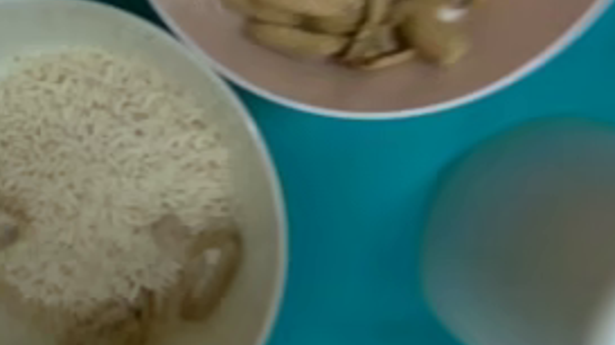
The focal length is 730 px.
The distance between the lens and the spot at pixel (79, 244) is 20.6 cm.
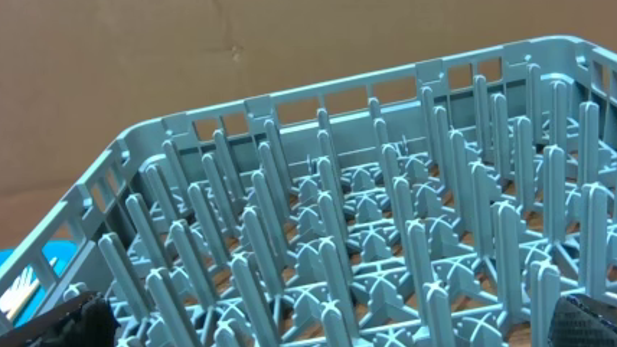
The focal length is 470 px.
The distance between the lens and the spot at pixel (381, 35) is 56.5 cm.
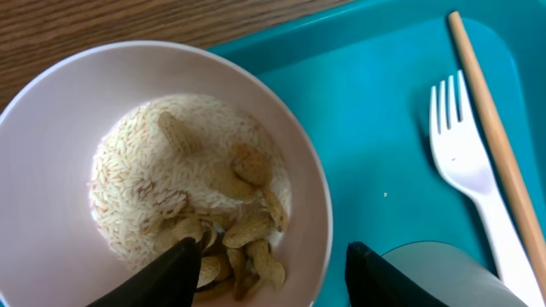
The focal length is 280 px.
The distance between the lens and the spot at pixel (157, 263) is 7.3 cm.
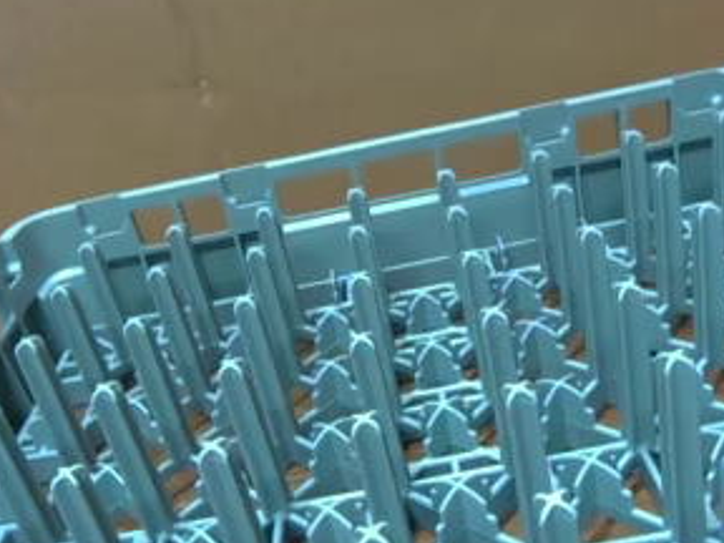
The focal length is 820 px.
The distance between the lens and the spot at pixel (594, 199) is 51.3 cm.
